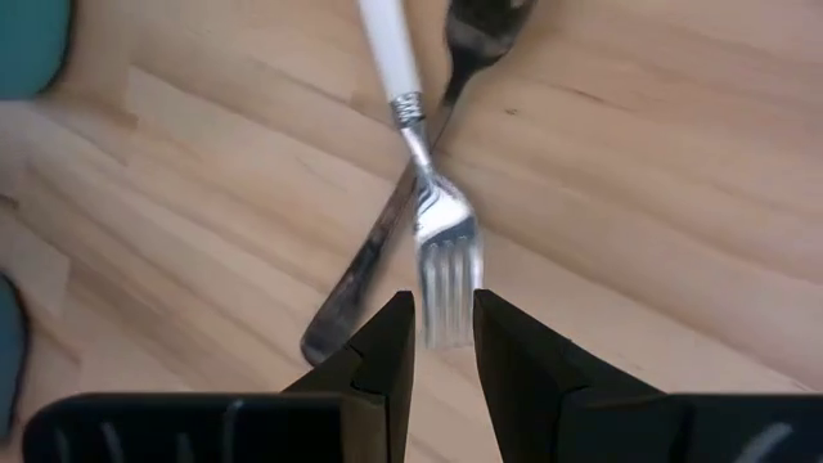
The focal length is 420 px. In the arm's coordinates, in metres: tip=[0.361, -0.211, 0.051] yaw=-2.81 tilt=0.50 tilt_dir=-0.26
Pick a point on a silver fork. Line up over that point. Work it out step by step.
Silver fork: pixel (446, 232)
Where the gripper would land: (491, 272)
Offset right in the picture ≈ -0.014 m
Offset up in the picture ≈ 0.015 m
Picture right, in the arm's axes = (cos(yaw), sin(yaw)) = (cos(-2.81), sin(-2.81)) = (-0.946, -0.326)
Picture up, in the arm's axes = (-sin(yaw), cos(yaw)) = (0.326, -0.946)
Move = offset right × picture right + offset up × picture up = -0.014 × (-0.946, -0.326) + 0.015 × (0.326, -0.946) = (0.018, -0.010) m
New position = tip + move = (0.361, -0.211) + (0.018, -0.010) = (0.379, -0.221) m
Distance to move = √(0.018² + (-0.010)²) = 0.021 m
Lined up before the move (within 0.02 m)? 0.021 ≥ 0.02, so no
